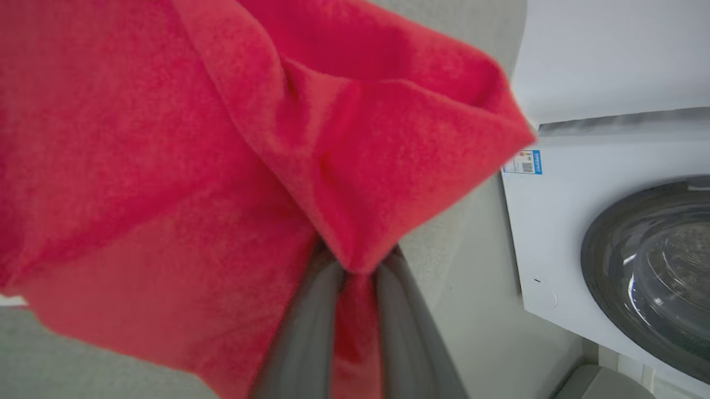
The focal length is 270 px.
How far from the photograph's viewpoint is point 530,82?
0.61 meters

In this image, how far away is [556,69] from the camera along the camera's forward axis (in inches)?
21.58

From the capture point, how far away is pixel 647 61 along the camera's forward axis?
44.6 centimetres

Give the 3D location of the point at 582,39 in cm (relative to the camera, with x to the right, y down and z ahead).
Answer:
(41.3, -28.6, 46.8)

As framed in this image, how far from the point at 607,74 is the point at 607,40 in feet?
0.27

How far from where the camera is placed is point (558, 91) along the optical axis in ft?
1.94

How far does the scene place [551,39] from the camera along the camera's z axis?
49.4 centimetres

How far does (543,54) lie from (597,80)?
4.83 inches

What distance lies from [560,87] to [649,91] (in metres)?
0.15

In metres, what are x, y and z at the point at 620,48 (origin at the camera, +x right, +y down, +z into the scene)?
(0.473, -0.263, 0.451)

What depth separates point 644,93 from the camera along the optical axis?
498mm

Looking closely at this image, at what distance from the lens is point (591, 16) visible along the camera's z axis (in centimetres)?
42.9

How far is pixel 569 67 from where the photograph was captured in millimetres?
531

